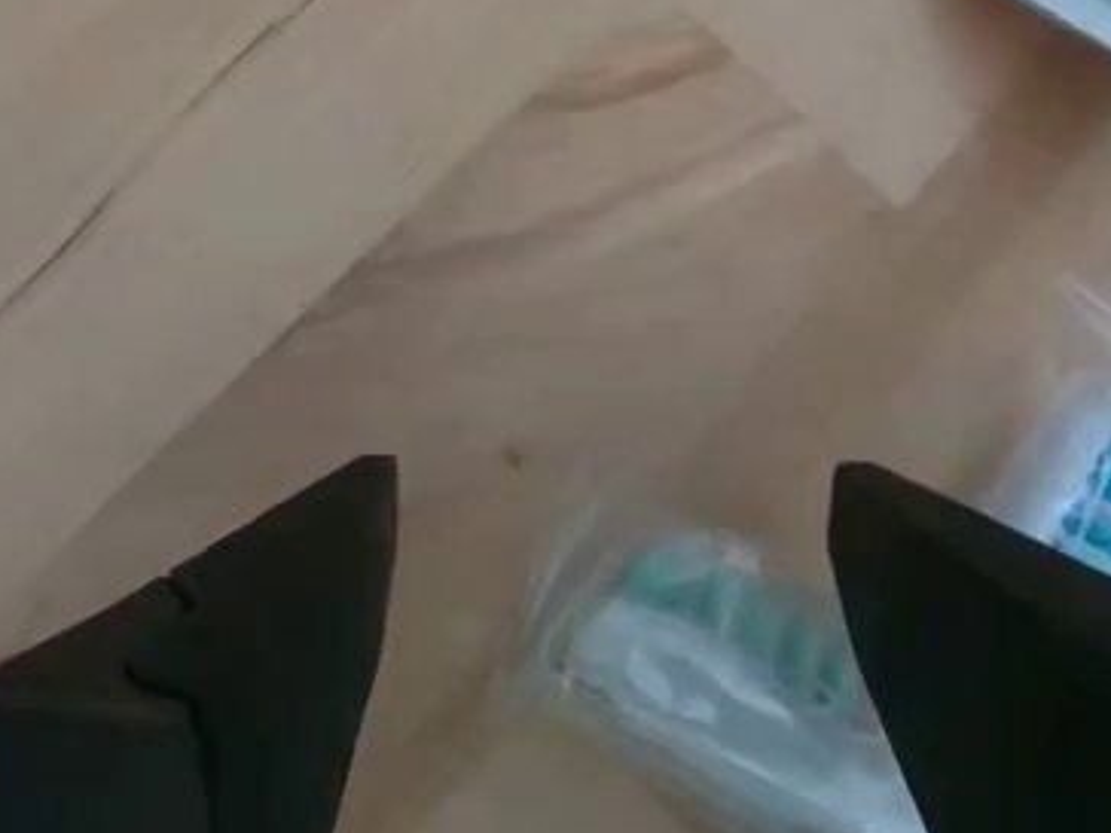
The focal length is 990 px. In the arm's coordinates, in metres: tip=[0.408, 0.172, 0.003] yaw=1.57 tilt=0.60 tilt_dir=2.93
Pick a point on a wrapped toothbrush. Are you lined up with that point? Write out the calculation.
Wrapped toothbrush: at (709, 642)
Where the gripper would land if lowered straight down: (614, 499)
Error right in the picture ~ 0.009 m
Error up in the picture ~ -0.016 m
Picture right, in the arm's axes = (cos(yaw), sin(yaw)) = (cos(1.57), sin(1.57)) = (0.001, 1.000)
Picture up, in the arm's axes = (-sin(yaw), cos(yaw)) = (-1.000, 0.001)
Move = error right * picture right + error up * picture up = 0.009 * (0.001, 1.000) + (-0.016) * (-1.000, 0.001) = (0.016, 0.009) m
Goal = tip + move = (0.408, 0.172) + (0.016, 0.009) = (0.424, 0.181) m
Length of the move = sqrt(0.016**2 + 0.009**2) = 0.018 m
Lined up (within 0.02 m)? 0.018 < 0.02, so yes
